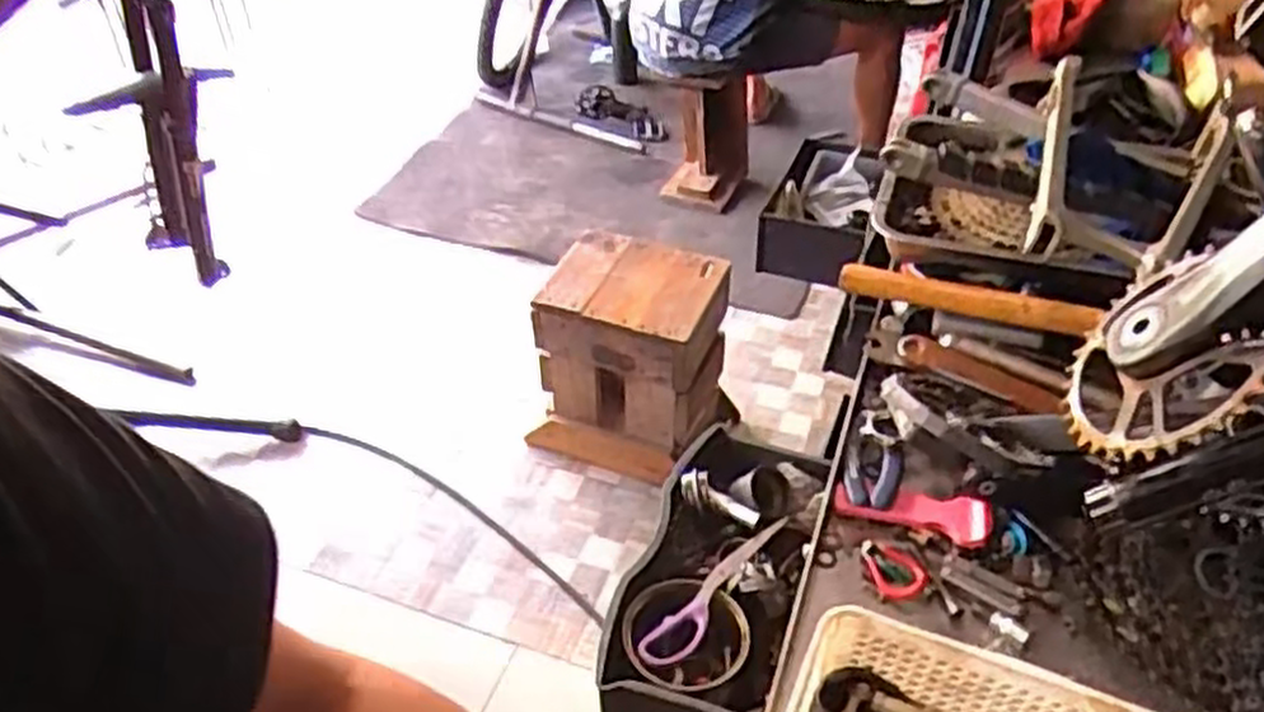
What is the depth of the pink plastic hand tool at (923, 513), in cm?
74.3
